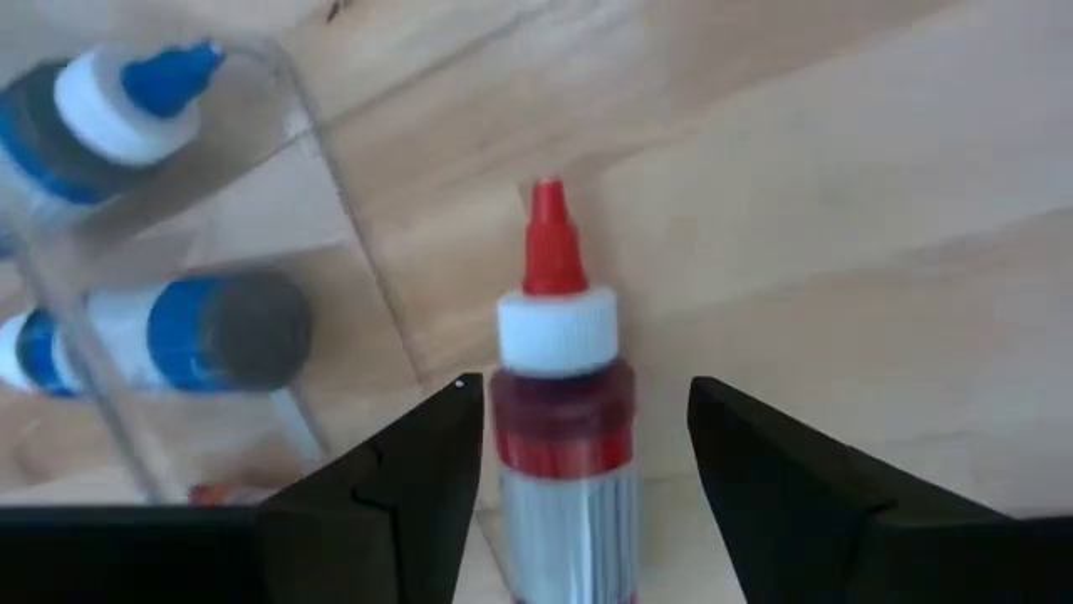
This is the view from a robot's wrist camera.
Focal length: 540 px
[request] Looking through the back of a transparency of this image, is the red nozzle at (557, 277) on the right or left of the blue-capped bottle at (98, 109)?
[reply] left
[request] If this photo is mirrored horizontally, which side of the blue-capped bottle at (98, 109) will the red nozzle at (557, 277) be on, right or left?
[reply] left
